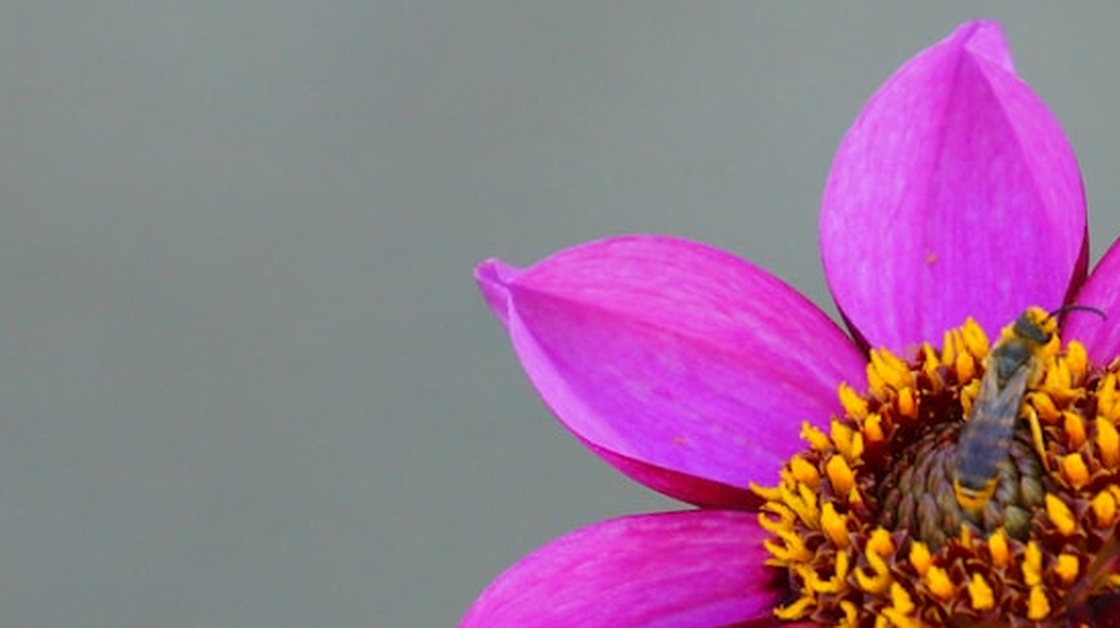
The distance between the lens and the flower disc florets is six inches.
